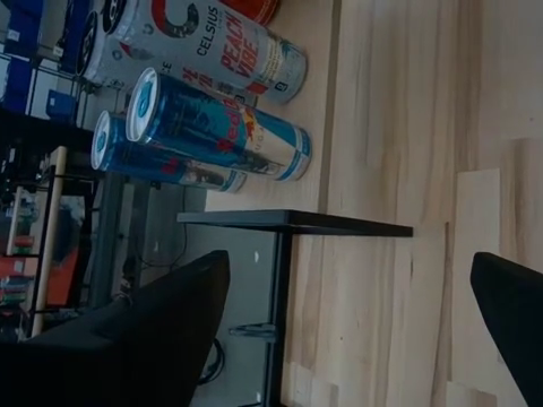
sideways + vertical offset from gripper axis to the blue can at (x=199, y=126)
left by 92 mm, up by 23 mm

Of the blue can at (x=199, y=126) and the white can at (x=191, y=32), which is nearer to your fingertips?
the blue can

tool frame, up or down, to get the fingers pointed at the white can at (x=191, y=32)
up

